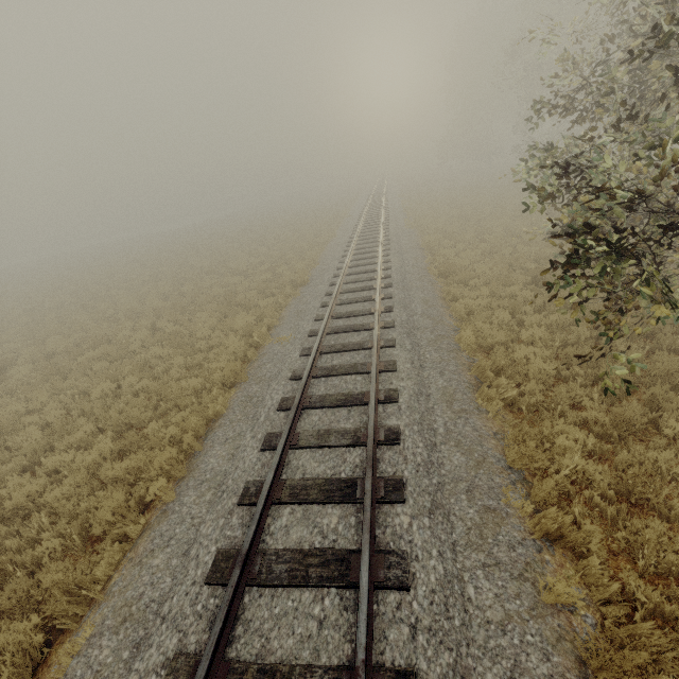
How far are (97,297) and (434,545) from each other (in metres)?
22.4

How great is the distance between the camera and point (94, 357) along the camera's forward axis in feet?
40.5

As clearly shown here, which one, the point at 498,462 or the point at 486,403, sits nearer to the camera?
the point at 498,462

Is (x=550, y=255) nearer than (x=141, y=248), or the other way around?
(x=550, y=255)

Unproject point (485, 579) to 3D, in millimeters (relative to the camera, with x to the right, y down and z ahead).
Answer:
(1649, 2717, 3838)

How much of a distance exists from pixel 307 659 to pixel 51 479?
6.84 meters

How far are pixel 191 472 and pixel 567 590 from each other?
5708mm

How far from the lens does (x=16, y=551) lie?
18.8 ft

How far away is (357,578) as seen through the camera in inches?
153

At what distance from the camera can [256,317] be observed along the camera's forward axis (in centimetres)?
1318

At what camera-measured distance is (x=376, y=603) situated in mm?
3705

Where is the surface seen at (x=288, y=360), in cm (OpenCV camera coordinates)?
(-136, 55, 895)

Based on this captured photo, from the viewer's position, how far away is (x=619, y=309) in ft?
16.1

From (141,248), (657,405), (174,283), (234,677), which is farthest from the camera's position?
(141,248)

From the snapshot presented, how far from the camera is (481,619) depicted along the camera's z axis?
3.54m

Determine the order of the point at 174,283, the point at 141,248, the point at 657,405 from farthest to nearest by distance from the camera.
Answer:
the point at 141,248 → the point at 174,283 → the point at 657,405

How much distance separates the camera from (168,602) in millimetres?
4199

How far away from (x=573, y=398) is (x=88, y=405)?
37.9 feet

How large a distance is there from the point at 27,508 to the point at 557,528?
9.22 metres

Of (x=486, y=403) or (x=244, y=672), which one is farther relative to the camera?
(x=486, y=403)

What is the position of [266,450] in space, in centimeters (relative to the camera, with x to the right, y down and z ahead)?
(-129, 197, 605)

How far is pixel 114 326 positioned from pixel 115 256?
26.4 m

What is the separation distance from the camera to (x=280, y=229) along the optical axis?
103 feet
